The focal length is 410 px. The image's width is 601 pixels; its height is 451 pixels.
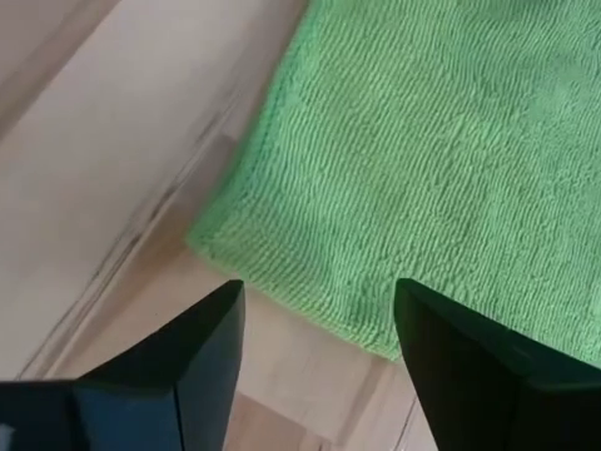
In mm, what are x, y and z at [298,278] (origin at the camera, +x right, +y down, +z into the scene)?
(-1, 15, 113)

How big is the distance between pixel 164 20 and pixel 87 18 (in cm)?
1.8

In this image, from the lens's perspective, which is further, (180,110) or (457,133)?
(457,133)

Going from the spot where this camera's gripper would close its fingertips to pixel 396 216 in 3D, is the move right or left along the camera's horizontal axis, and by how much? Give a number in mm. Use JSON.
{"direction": "right", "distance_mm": 25}

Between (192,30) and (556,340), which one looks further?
(556,340)

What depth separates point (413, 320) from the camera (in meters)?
0.092

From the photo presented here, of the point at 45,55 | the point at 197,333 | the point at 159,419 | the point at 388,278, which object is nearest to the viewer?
the point at 159,419

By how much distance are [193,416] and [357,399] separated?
67 mm

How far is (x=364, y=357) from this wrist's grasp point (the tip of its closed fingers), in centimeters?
2.5

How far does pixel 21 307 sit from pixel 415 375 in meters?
0.091

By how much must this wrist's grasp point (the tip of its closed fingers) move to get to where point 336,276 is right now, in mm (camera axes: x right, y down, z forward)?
(5, -4, 8)

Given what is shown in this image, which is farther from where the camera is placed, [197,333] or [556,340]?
[556,340]

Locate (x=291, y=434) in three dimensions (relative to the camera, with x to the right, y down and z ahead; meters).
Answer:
(-0.003, 0.057, 0.111)

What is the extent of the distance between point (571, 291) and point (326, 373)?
10.0 centimetres

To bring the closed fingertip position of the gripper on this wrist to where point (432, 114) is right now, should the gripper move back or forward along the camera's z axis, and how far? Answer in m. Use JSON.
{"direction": "forward", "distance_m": 0.027}

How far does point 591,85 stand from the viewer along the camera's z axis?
15.7 centimetres

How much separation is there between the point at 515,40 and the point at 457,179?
0.190 ft

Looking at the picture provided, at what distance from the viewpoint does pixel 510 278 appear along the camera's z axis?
14.2 cm

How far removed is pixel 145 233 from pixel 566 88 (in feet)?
0.513

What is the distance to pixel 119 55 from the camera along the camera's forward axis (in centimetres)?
9.6

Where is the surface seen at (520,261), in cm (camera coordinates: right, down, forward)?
(7.6, 1.2, 14.3)

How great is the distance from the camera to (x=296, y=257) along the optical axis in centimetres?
11.4

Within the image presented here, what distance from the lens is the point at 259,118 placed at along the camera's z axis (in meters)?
0.113

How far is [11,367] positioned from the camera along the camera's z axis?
0.289 ft

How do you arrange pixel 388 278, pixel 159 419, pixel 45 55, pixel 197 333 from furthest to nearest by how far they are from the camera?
1. pixel 388 278
2. pixel 45 55
3. pixel 197 333
4. pixel 159 419

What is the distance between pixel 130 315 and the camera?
9.7 centimetres

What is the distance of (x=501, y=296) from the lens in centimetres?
14.0
